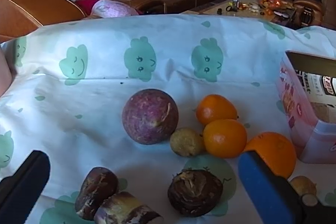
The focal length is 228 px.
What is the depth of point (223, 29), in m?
0.305
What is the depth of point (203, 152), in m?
0.195
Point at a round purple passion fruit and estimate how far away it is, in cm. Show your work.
Pixel: (150, 116)
Edge pixels: (122, 121), (178, 111)
Span in pixels = sqrt((178 - 122)^2 + (121 - 111)^2) = 57 px
Actual span: about 4.9 cm
Distance = focal length * actual span / span in pixels = 228 * 4.9 / 57 = 19.6 cm
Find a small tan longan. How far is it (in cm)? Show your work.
Pixel: (186, 142)
Edge pixels: (170, 146), (202, 138)
Span in pixels = sqrt((202 - 170)^2 + (146 - 138)^2) = 33 px
Actual span: about 2.8 cm
Distance = focal length * actual span / span in pixels = 228 * 2.8 / 33 = 19.3 cm
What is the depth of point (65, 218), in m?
0.143
